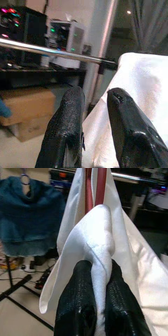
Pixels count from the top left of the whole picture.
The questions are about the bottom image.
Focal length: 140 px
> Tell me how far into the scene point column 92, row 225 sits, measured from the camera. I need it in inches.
3.3 inches.
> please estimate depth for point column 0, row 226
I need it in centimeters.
It's 67.0 centimeters away.
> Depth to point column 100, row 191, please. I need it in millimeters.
That's 107 millimeters.
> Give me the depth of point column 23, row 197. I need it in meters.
I'd estimate 0.617 meters.
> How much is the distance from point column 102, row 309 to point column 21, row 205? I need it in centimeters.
I'd say 66.5 centimeters.
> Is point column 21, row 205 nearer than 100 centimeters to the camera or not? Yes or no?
yes
